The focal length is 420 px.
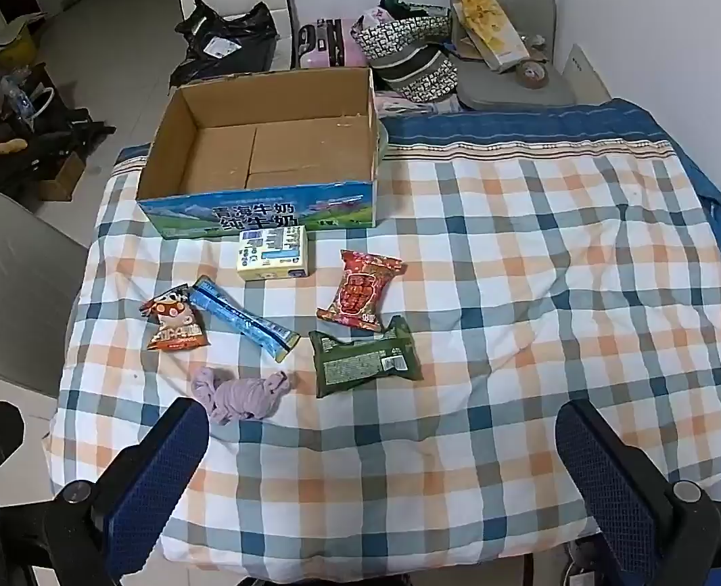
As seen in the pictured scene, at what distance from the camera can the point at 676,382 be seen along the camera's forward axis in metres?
0.47

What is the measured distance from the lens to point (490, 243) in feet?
1.84

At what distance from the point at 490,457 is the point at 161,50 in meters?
2.71

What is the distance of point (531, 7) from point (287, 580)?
161.9 cm

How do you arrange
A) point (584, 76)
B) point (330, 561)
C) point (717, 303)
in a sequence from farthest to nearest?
1. point (584, 76)
2. point (717, 303)
3. point (330, 561)

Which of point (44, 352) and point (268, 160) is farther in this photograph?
point (44, 352)

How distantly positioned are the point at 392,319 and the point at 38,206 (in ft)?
6.62

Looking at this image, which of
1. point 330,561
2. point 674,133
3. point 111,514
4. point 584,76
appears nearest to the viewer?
point 111,514

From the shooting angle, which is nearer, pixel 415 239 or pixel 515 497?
pixel 515 497

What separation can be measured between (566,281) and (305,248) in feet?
1.17

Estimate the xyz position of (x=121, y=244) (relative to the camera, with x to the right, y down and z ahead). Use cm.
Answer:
(-37.6, -7.3, 57.8)

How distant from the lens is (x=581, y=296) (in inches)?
20.64

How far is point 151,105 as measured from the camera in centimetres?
181.7

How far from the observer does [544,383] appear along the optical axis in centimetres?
48.1

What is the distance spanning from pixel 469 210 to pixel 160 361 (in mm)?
475

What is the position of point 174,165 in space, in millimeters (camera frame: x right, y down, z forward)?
(-300, -202, 605)

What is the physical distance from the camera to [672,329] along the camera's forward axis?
0.50m

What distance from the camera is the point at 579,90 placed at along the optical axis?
1.09 metres

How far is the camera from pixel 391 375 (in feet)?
1.61

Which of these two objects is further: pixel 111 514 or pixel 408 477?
pixel 408 477

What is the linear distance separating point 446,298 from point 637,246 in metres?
0.33

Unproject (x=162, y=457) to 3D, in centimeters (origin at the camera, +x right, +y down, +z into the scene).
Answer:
(-4.9, 4.1, 9.0)

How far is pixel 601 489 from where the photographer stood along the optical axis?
81 millimetres
